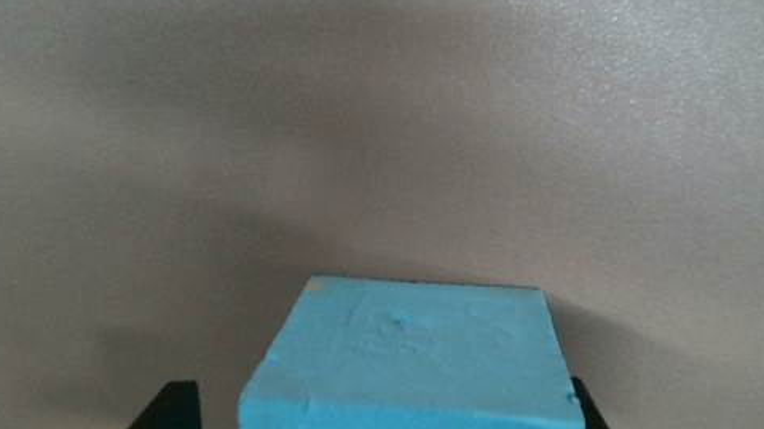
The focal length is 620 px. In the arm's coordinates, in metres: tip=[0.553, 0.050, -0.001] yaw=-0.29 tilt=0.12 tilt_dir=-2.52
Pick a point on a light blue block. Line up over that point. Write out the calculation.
Light blue block: pixel (415, 401)
Spot straight below the gripper: (378, 382)
Error right in the picture: about 0.015 m
Error up in the picture: about 0.028 m (measured parallel to the ground, though from here the point appears below the landing spot)
Picture right, in the arm's axes = (cos(yaw), sin(yaw)) = (cos(-0.29), sin(-0.29)) = (0.958, -0.286)
Picture up, in the arm's axes = (-sin(yaw), cos(yaw)) = (0.286, 0.958)
Move = error right * picture right + error up * picture up = 0.015 * (0.958, -0.286) + 0.028 * (0.286, 0.958) = (0.022, 0.023) m
Target = tip + move = (0.553, 0.050) + (0.022, 0.023) = (0.575, 0.073) m
Length of the move = sqrt(0.022^2 + 0.023^2) = 0.032 m
Lined up before the move (within 0.02 m)? 0.032 >= 0.02, so no
